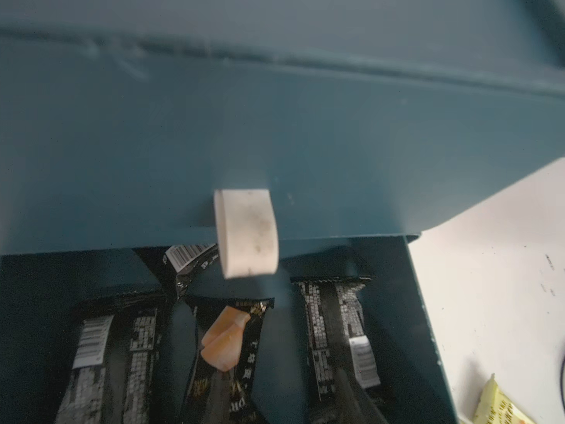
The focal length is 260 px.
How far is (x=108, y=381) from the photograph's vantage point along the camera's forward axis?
0.398 ft

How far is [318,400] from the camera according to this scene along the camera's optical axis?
14.7 cm

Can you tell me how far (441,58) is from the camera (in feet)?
0.159

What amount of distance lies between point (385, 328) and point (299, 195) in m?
0.142

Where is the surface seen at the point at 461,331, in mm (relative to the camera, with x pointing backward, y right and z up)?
(-290, 194, -123)

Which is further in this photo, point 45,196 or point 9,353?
point 9,353

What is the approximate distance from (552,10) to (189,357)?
0.640ft

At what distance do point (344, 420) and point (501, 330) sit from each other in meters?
0.324

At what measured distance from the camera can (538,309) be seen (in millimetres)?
329

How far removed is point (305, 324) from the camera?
7.13 inches

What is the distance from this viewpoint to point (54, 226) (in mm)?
68

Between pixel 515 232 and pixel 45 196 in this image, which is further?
pixel 515 232

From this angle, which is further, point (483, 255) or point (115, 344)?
point (483, 255)

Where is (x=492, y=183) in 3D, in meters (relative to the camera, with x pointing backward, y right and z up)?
(-0.082, 0.062, 0.008)

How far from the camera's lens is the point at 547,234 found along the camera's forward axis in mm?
384

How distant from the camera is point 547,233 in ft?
1.263

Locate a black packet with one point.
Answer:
[230, 368]

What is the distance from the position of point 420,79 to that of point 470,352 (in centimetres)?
33.6
